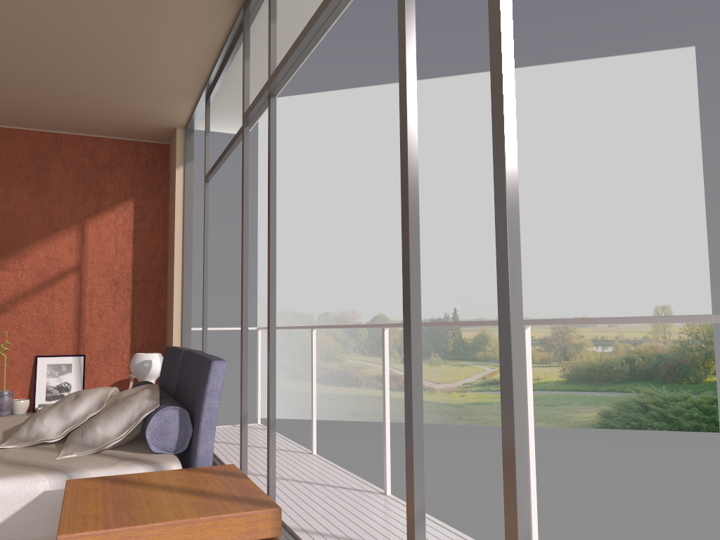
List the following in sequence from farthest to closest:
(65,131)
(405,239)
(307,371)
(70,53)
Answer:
(307,371), (65,131), (70,53), (405,239)

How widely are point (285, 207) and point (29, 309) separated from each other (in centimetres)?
1852

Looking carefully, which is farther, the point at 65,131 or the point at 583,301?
the point at 583,301

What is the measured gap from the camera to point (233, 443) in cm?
543

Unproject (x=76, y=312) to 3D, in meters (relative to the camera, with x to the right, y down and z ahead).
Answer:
(-2.94, 0.44, 6.47)

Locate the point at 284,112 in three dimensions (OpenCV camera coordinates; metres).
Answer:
(-3.03, -6.32, 24.97)

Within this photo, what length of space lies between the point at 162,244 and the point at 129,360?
1.30 meters

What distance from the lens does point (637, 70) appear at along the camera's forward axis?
70.0 ft

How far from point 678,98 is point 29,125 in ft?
67.7

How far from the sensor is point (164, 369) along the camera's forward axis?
3813 millimetres

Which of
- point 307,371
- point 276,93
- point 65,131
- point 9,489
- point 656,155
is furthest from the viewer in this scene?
point 307,371

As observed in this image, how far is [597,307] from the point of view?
21.0 m

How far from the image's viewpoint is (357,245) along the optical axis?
23606 mm

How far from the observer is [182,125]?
6.41 meters

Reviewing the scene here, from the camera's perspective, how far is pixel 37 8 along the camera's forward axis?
4069 mm

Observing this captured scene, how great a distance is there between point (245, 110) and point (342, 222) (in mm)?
19922

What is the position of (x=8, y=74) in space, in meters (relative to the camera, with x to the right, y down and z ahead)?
(-2.87, -1.60, 5.09)

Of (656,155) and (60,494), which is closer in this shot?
(60,494)

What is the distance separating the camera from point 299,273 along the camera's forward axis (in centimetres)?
2417

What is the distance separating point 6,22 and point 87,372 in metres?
3.55

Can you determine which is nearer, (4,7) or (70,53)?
(4,7)

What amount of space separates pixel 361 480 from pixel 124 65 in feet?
11.9

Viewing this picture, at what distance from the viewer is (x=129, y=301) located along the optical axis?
6.68m
